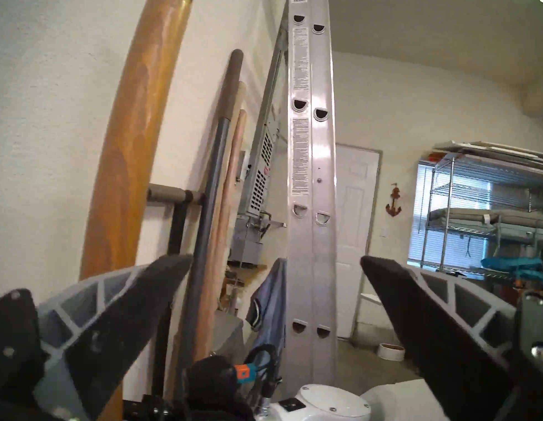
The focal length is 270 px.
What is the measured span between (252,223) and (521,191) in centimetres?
270.9

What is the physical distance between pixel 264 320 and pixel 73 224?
3.332 feet

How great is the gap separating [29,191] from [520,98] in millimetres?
4019

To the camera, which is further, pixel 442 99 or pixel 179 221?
pixel 442 99

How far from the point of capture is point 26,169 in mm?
262

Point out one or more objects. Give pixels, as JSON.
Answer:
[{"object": "shaft", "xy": [130, 145]}]

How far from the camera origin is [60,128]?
0.30 meters

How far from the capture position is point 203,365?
213 mm

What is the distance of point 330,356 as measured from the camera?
702 millimetres

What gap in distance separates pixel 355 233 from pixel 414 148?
3.704 feet

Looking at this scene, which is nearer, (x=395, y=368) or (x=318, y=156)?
(x=318, y=156)

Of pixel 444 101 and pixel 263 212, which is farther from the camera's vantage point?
pixel 444 101

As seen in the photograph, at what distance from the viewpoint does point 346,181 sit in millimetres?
2907

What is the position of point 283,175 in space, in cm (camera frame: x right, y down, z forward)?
(13.8, -38.1, 295.6)

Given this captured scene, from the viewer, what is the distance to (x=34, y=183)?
0.28m

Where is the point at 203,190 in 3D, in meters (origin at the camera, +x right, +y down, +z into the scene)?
(-0.189, -0.052, 0.742)

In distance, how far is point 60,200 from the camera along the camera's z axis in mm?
322

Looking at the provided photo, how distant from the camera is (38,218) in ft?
0.96
